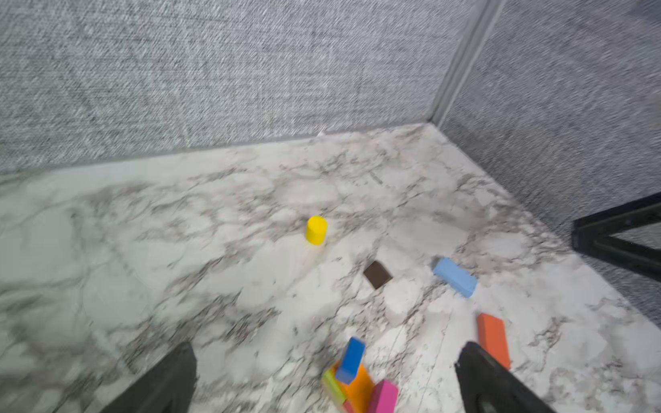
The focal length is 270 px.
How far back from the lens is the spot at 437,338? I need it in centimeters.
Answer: 35.6 cm
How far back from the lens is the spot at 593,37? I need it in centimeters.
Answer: 49.1 cm
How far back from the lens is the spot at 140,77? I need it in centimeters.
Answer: 41.4 cm
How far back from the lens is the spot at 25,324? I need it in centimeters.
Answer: 27.3 cm
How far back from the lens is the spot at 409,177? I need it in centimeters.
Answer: 56.8 cm
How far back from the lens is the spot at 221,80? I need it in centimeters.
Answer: 47.2 cm
